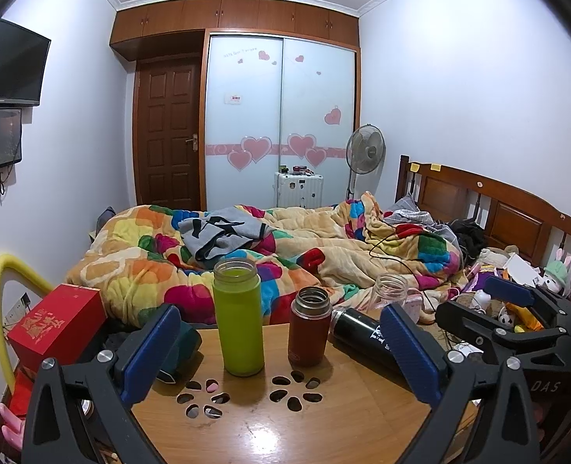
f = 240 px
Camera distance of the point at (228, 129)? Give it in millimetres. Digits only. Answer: 2029
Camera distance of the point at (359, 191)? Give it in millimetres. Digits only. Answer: 2409
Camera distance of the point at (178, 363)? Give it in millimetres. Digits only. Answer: 280
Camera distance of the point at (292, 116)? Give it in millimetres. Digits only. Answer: 2109
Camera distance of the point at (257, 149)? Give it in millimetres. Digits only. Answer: 2154
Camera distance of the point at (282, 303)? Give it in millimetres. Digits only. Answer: 624
